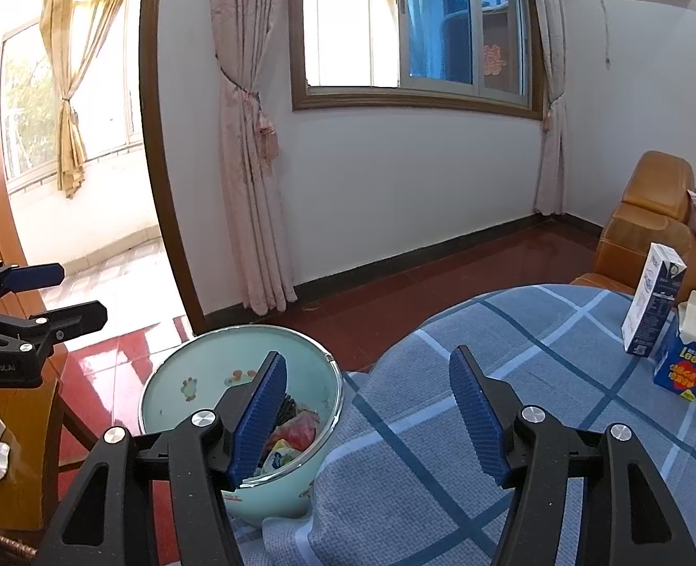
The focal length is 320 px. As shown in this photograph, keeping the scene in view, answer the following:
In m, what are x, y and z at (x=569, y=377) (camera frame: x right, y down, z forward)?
(0.235, 0.104, 0.277)

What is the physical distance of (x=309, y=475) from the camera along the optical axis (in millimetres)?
258

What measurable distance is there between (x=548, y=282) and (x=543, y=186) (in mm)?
967

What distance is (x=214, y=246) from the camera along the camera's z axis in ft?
3.861

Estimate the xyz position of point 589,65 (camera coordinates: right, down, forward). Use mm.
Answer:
(1782, -1614, 1476)

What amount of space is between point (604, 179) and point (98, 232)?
13.649 ft

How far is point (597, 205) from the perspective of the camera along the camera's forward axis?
1908 millimetres

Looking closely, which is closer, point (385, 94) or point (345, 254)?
point (385, 94)

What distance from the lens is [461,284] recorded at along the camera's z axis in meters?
1.651

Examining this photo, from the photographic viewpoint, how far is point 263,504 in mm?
250

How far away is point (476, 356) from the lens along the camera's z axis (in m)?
0.316

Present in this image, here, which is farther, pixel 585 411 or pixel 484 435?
pixel 585 411

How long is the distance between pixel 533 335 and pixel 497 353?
0.209 ft

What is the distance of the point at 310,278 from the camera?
149.7 centimetres

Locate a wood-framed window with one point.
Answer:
[410, 23]

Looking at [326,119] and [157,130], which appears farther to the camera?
[326,119]

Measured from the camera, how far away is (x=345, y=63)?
117.4 cm

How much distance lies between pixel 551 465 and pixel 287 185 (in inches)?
51.09
